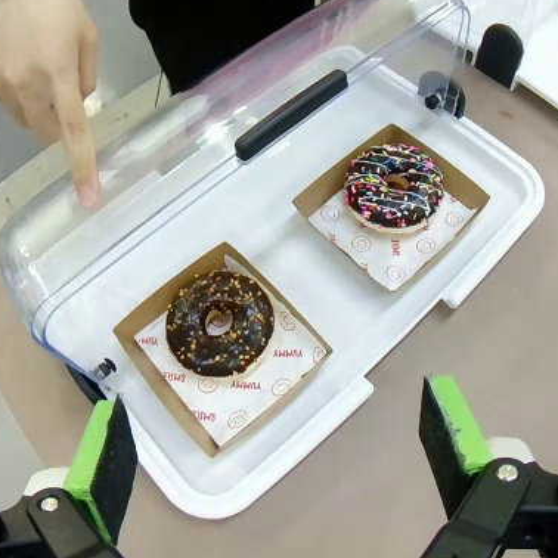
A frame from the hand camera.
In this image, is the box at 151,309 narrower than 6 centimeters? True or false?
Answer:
false
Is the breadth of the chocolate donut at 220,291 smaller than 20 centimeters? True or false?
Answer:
true
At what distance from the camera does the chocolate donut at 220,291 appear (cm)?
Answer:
44.3 centimeters
